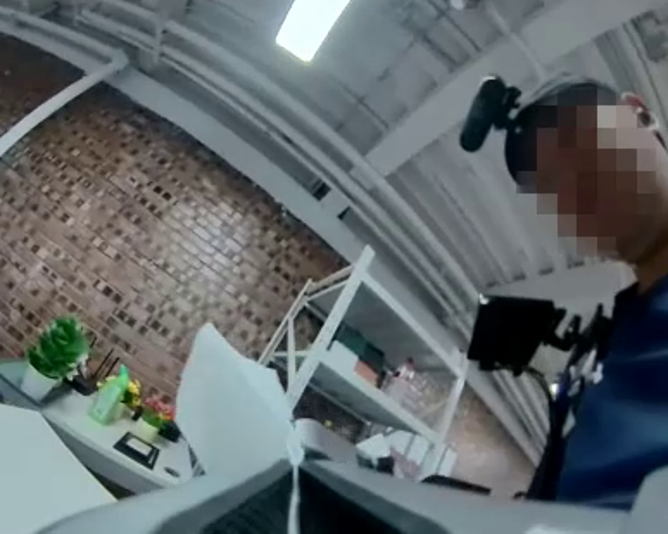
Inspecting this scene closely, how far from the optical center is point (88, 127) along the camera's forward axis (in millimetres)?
1172

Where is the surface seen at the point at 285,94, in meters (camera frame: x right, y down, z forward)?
(-0.231, -0.974, 1.363)

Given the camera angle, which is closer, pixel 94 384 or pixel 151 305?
pixel 94 384

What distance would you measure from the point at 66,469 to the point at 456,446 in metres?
2.882

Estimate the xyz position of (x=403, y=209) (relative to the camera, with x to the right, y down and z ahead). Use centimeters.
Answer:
(41.9, -35.0, 162.1)

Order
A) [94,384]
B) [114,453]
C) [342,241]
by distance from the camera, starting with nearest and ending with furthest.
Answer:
1. [114,453]
2. [94,384]
3. [342,241]

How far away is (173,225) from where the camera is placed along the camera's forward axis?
131.5 cm

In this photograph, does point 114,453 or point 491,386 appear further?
point 491,386

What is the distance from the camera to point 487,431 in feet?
8.035

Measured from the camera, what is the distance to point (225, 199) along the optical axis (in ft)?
5.065

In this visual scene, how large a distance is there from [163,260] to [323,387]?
1.149m

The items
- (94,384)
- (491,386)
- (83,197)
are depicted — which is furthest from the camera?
(491,386)

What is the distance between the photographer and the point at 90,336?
35.30 inches

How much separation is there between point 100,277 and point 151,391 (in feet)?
2.158

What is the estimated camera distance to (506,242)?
1857 mm

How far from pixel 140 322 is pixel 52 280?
53.6cm

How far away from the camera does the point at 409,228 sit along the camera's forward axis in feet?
6.735

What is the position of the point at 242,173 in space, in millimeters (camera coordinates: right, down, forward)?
(-583, -640, 1664)

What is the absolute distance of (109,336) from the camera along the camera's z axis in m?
0.952

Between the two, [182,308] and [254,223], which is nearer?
[182,308]

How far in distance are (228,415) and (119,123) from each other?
2.043 m

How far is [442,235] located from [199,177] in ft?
5.933

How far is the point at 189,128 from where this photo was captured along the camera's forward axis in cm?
154.2
